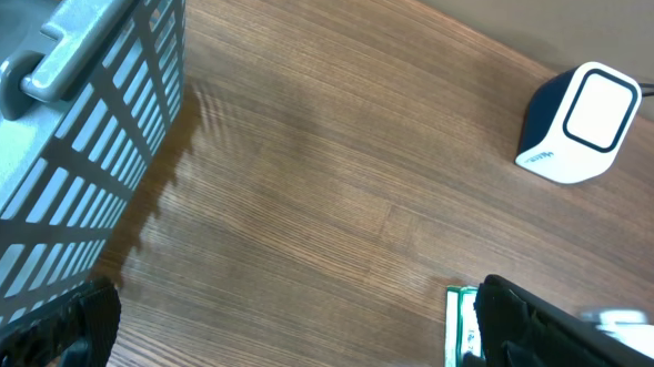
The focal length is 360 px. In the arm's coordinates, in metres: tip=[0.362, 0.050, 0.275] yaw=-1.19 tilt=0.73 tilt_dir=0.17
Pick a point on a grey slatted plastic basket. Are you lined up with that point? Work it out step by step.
Grey slatted plastic basket: pixel (74, 58)
Going straight down, the gripper lands at: (246, 269)
Offset right in the picture ≈ -0.067 m
Offset up in the picture ≈ 0.068 m
Picture right, in the arm's axes = (cos(yaw), sin(yaw)) = (cos(-1.19), sin(-1.19)) = (0.372, -0.928)
Picture up, in the arm's axes = (-sin(yaw), cos(yaw)) = (0.928, 0.372)
Move = offset right × picture right + offset up × picture up = -0.067 × (0.372, -0.928) + 0.068 × (0.928, 0.372) = (0.038, 0.087) m
Goal = tip + move = (0.362, 0.050) + (0.038, 0.087) = (0.400, 0.137) m
Distance to move = √(0.038² + 0.087²) = 0.095 m
Lined up (within 0.02 m)? 0.095 ≥ 0.02, so no
